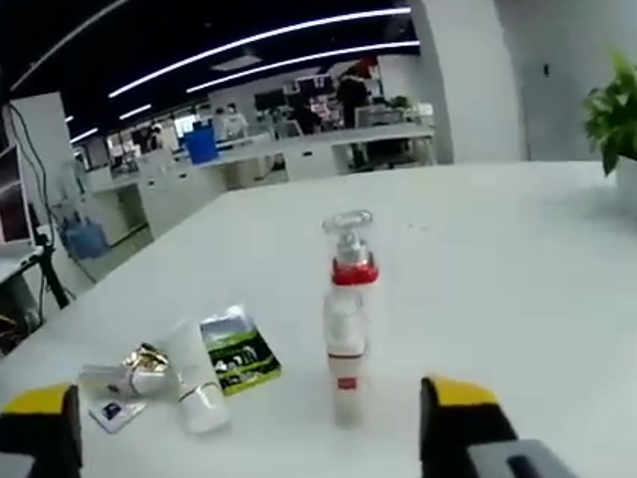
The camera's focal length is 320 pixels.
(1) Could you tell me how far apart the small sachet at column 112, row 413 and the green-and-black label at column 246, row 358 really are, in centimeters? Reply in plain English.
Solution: The green-and-black label at column 246, row 358 lies at a distance from the small sachet at column 112, row 413 of about 16.9 cm.
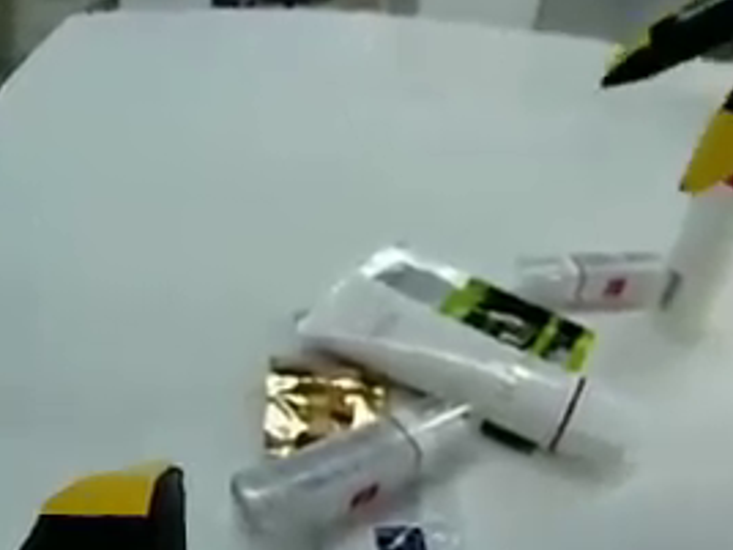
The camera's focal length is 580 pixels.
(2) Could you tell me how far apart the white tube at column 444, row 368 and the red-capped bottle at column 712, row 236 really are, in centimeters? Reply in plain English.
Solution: The red-capped bottle at column 712, row 236 lies at a distance from the white tube at column 444, row 368 of about 19.6 cm.
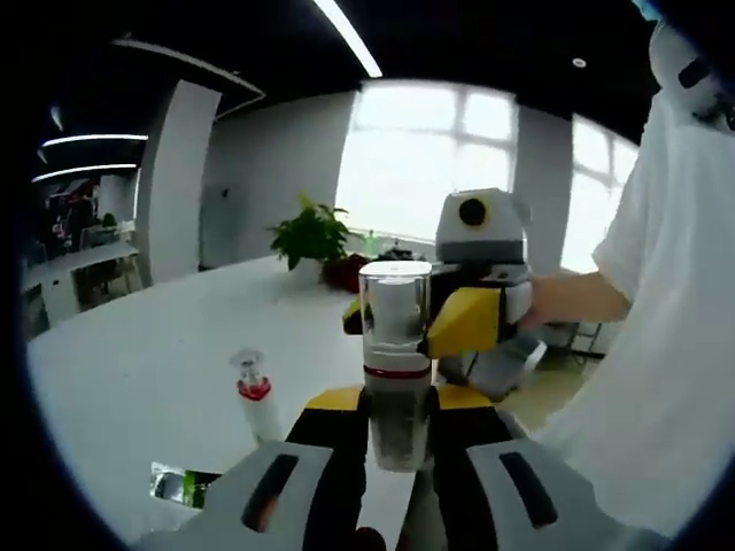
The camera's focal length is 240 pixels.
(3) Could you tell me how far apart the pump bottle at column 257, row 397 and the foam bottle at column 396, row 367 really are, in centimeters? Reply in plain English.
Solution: The foam bottle at column 396, row 367 lies at a distance from the pump bottle at column 257, row 397 of about 23.7 cm.
